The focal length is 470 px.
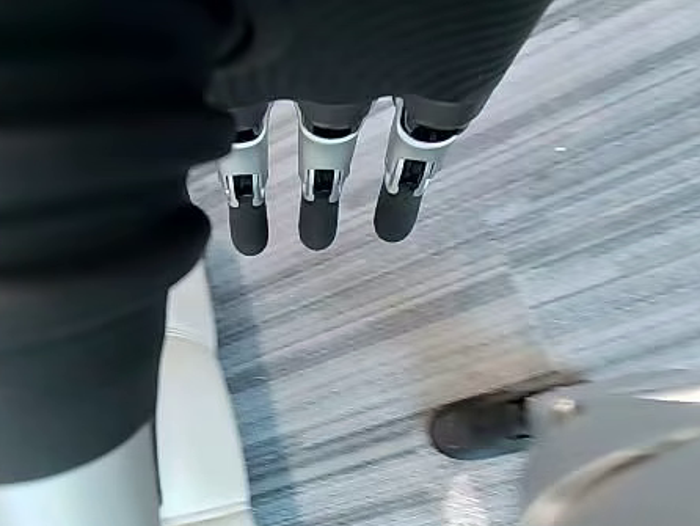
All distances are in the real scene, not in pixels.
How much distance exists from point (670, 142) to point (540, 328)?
259mm

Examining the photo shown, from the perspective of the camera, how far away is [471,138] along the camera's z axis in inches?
25.87

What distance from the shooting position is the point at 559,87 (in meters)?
0.65

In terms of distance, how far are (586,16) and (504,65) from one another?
2.260ft

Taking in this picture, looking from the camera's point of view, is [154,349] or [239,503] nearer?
[154,349]

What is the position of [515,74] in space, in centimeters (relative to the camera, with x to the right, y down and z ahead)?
(21.3, -24.4, 66.9)

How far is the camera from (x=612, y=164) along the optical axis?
607 millimetres

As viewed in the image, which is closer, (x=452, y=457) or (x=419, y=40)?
(x=419, y=40)

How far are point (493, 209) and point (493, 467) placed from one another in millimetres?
305

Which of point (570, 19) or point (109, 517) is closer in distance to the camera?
point (109, 517)

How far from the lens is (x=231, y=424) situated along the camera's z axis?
54.4 centimetres

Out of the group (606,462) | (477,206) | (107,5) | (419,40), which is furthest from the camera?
(477,206)

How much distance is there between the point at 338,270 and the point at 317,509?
0.30 metres

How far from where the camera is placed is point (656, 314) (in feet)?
1.81

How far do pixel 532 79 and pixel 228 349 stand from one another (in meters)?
0.54

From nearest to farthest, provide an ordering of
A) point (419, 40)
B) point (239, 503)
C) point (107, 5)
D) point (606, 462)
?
point (107, 5) → point (419, 40) → point (606, 462) → point (239, 503)

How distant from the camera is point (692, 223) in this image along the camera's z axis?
56.9 cm

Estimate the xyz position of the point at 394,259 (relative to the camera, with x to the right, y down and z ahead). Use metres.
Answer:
(0.057, -0.003, 0.634)

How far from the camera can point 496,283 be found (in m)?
0.60

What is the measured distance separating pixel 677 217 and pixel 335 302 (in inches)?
15.53

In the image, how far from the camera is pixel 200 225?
0.208 feet

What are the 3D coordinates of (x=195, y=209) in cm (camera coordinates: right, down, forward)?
(-2.1, -0.7, 6.4)

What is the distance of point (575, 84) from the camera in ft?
2.12
